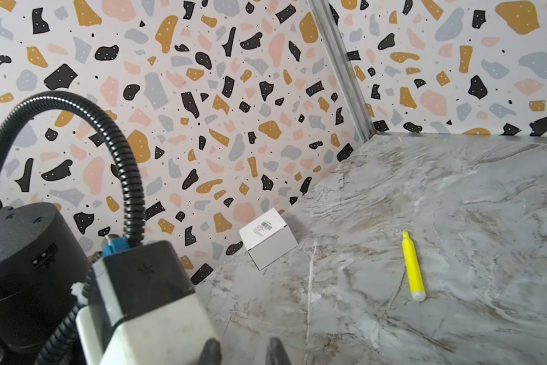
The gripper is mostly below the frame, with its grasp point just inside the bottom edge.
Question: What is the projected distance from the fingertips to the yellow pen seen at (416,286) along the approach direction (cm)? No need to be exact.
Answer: 22 cm.

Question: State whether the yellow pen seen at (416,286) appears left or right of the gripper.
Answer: Right.

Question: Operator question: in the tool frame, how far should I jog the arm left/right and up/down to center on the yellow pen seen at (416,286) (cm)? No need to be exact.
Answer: Right: 22 cm / down: 19 cm.

